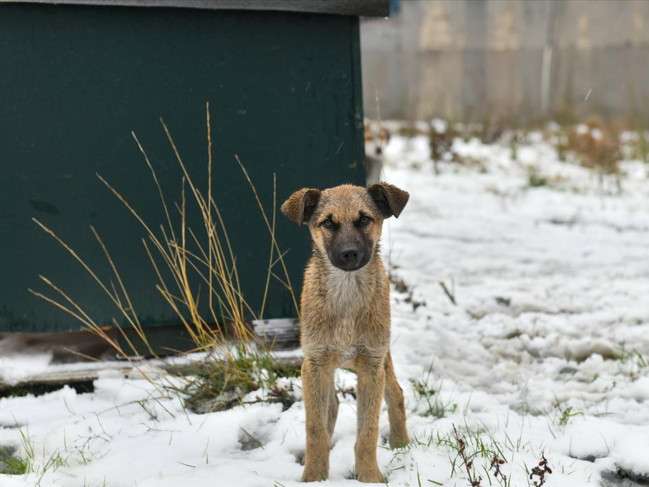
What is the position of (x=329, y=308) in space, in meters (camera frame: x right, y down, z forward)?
(0.02, 0.25, 2.79)

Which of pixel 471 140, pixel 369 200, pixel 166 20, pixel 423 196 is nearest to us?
pixel 369 200

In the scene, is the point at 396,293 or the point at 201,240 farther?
the point at 396,293

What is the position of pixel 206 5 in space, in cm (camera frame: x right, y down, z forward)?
(-59, -118, 368)

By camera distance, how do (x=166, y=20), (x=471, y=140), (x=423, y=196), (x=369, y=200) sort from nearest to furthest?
(x=369, y=200) < (x=166, y=20) < (x=423, y=196) < (x=471, y=140)

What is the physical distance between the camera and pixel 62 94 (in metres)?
3.81

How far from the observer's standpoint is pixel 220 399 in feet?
11.7

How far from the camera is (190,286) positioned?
4.06 meters

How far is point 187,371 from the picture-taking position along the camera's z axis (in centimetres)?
384

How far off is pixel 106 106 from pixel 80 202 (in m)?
0.52

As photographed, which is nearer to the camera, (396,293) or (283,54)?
(283,54)

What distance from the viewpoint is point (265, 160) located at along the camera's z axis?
4.00 m

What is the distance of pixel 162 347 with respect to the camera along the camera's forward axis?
395 cm

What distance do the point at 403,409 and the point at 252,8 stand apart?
208 centimetres

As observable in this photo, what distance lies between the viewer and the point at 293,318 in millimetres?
4205

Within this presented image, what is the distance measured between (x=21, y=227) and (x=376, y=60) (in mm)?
10895

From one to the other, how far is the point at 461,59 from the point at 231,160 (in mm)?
10320

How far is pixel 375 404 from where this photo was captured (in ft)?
9.07

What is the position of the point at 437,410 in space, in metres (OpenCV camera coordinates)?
(0.53, 0.79, 3.47)

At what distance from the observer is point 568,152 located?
10392mm

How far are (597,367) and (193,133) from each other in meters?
2.58

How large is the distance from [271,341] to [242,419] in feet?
2.74

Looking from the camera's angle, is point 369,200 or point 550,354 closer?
point 369,200
